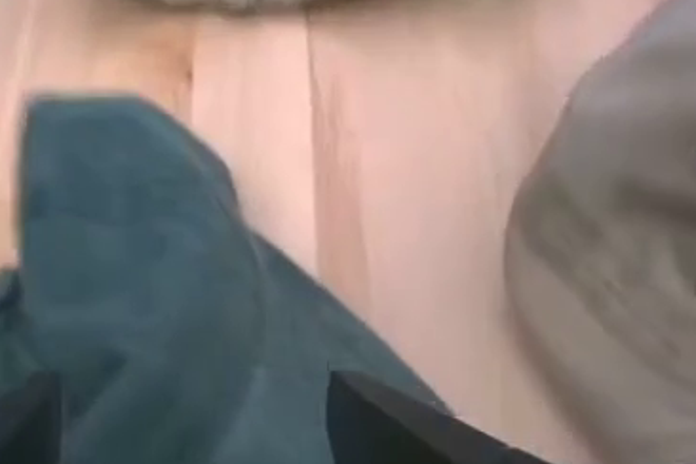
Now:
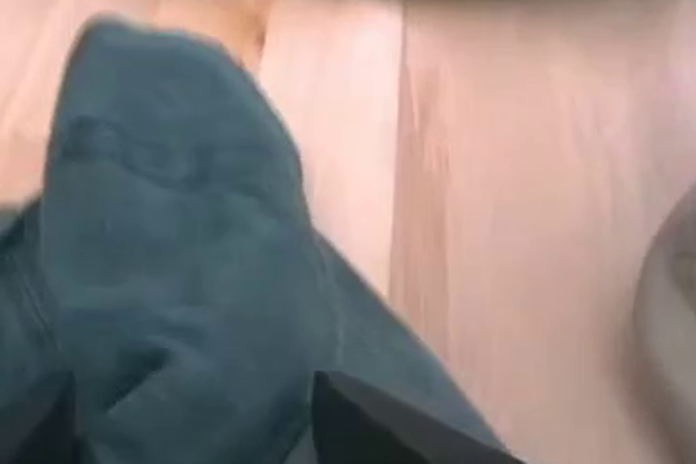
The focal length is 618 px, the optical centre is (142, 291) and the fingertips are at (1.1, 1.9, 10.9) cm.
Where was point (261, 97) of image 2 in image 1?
[187, 134]
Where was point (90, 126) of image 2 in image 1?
[45, 190]
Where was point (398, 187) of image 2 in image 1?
[318, 188]
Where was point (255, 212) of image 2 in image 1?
[188, 231]
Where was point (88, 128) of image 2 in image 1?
[44, 192]
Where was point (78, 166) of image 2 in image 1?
[42, 221]
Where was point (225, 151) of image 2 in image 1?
[157, 186]
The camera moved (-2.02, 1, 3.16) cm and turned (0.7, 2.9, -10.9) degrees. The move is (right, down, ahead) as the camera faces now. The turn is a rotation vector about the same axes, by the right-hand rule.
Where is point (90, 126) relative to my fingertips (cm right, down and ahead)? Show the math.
Match in image 1: (45, 190)
Lens distortion: small
Without the rotation = (45, 190) rotated by (-0.7, -2.9, 10.9) degrees = (33, 177)
Disparity in x = 33 - 90 = -57 px
Pixels from centre = 33 - 142 = -109 px
Depth = (focal length * move right - pixels from centre * move ahead) / disparity = (618 * (-2.02) - (-109) * 3.16) / (-57) = (-1248.36 - (-344.44)) / (-57) = -903.92 / (-57) = 15.9 cm
Right of the camera = (x - centre x) * depth / focal length = (90 - 142) * 15.9 / 618 = -1.3 cm
Down from the camera = (y - centre y) * depth / focal length = (126 - 291) * 15.9 / 618 = -4.2 cm
Offset = (right, down, depth) - fingertips = (-1.3, -4.2, 15.9) - (1.1, 1.9, 10.9) = (-2.4, -6.1, 5.0) cm
If I closed now, would that point be between the fingertips? no
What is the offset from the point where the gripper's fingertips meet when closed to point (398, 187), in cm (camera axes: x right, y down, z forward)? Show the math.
Match in image 1: (318, 188)
Lens distortion: small
Without the rotation = (318, 188) rotated by (-0.7, -2.9, 10.9) degrees = (300, 229)
Disparity in x = 300 - 398 = -98 px
Pixels from centre = 300 - 142 = 158 px
Depth = (focal length * move right - pixels from centre * move ahead) / disparity = (618 * (-2.02) - 158 * 3.16) / (-98) = (-1248.36 - 499.28) / (-98) = -1747.64 / (-98) = 17.8 cm
Right of the camera = (x - centre x) * depth / focal length = (398 - 142) * 17.8 / 618 = 7.4 cm
Down from the camera = (y - centre y) * depth / focal length = (187 - 291) * 17.8 / 618 = -3.0 cm
Offset = (right, down, depth) - fingertips = (7.4, -3.0, 17.8) - (1.1, 1.9, 10.9) = (6.3, -4.9, 6.9) cm
If I closed now, would that point be between the fingertips? no
